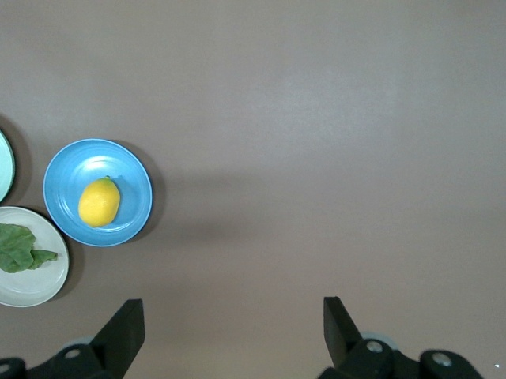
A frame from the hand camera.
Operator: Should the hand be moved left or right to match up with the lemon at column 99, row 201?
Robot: Left.
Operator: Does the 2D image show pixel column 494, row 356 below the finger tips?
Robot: Yes.
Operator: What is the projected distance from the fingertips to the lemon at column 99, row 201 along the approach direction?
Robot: Around 13.8 in.
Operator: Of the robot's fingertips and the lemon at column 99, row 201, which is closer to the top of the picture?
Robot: The lemon at column 99, row 201.
